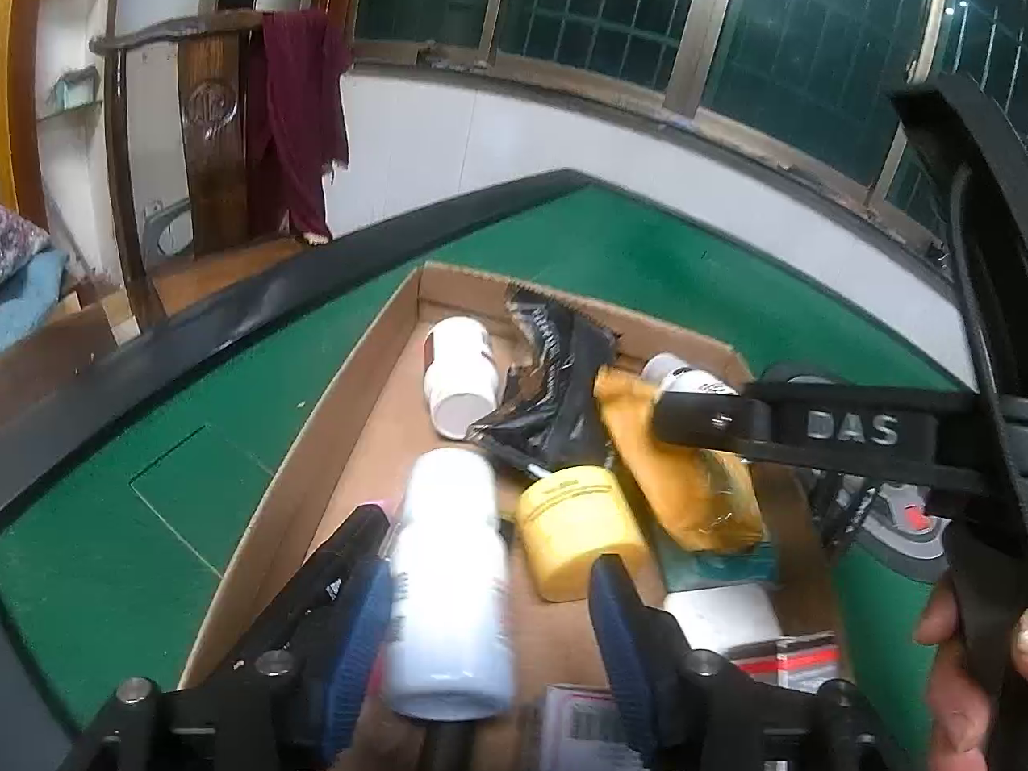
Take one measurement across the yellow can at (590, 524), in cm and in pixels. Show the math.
Real size ≈ 3.7 cm
Opposite edges: (526, 555), (629, 507)
Apparent size = sqrt((629 - 526)^2 + (555 - 507)^2) = 114 px
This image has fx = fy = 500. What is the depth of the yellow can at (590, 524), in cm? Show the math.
Depth = focal length * real size / apparent size = 500 * 3.7 / 114 = 16.2 cm
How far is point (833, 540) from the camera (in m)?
0.21
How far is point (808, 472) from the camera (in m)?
0.26
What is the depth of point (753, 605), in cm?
15.3
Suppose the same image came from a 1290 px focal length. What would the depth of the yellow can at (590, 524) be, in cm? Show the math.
Depth = focal length * real size / apparent size = 1290 * 3.7 / 114 = 41.9 cm
